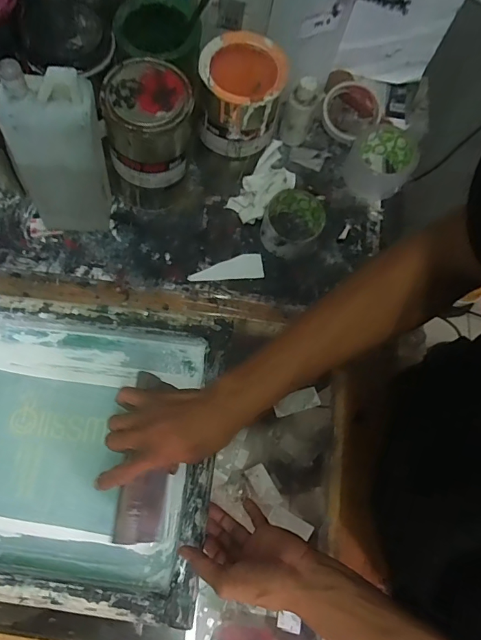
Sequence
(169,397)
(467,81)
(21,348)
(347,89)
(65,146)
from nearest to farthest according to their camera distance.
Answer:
(169,397) → (65,146) → (21,348) → (347,89) → (467,81)

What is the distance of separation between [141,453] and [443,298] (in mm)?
308

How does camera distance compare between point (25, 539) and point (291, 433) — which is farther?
point (291, 433)

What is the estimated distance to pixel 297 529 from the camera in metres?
0.51

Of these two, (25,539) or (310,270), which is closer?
(25,539)

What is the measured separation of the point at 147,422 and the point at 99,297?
25.0 cm

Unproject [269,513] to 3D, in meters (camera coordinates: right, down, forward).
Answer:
(0.038, 0.247, 0.516)

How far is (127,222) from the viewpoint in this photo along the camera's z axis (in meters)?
0.64

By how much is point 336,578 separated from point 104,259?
1.607 ft

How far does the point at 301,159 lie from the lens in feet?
2.34

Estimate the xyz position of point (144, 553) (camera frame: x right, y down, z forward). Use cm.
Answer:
(-11.1, 27.4, 45.1)

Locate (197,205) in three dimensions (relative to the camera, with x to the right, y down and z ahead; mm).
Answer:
(-68, -165, 665)

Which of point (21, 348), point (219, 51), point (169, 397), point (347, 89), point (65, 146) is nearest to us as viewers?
point (169, 397)

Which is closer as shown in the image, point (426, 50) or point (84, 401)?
point (84, 401)

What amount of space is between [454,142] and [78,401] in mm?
1052

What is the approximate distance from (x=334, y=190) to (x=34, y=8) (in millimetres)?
457

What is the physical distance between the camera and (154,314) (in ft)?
1.73

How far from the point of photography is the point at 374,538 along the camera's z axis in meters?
0.51

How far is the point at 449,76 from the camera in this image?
0.99 m

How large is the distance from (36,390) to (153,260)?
0.802ft

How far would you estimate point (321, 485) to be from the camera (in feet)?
1.76

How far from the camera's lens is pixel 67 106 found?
45.4cm

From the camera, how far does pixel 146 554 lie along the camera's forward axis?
0.45 m
